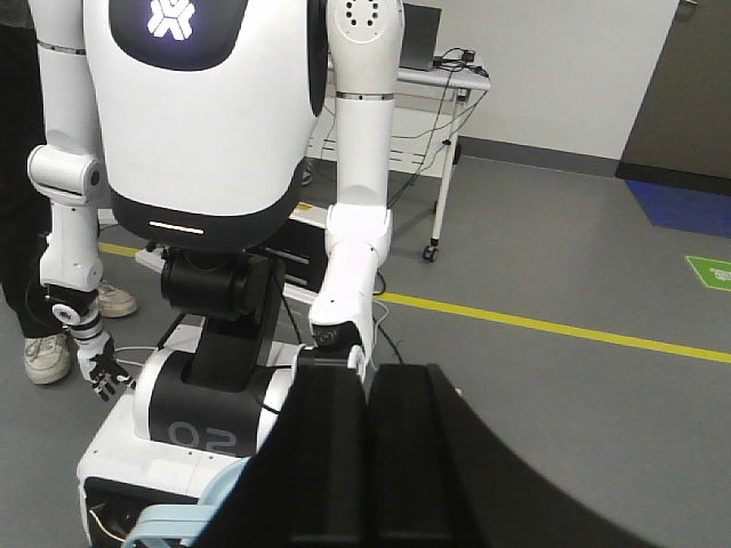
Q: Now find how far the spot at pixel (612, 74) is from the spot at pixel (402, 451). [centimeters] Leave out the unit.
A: 374.0
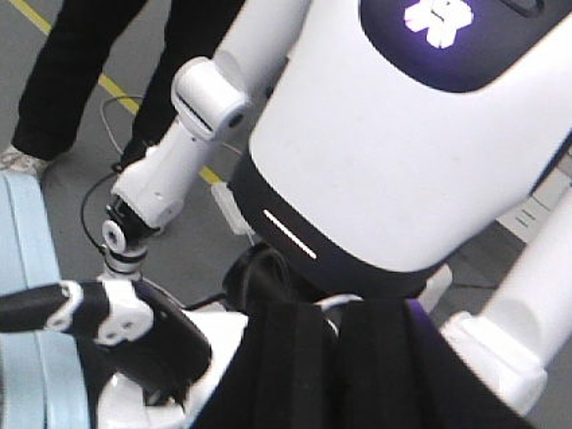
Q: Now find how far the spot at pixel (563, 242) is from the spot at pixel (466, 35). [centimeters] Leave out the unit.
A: 20.9
